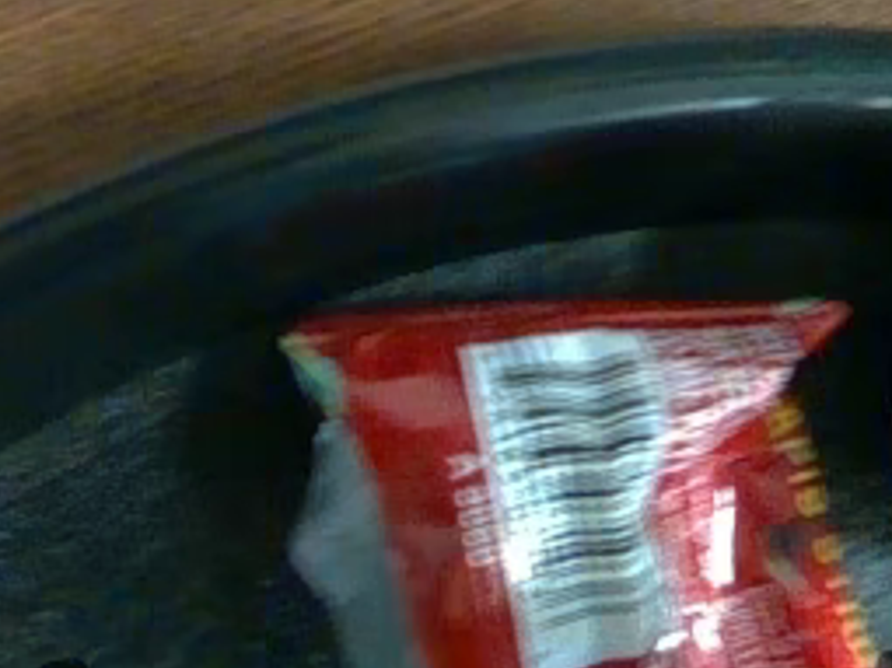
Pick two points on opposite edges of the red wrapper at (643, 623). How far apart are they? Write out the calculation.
Actual size: about 5.2 cm
Edges: (344, 638), (855, 613)
Size in pixels = sqrt((855 - 344)^2 + (638 - 613)^2) = 512 px
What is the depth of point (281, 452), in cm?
11.9
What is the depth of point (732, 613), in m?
0.112
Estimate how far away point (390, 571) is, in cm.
10.3
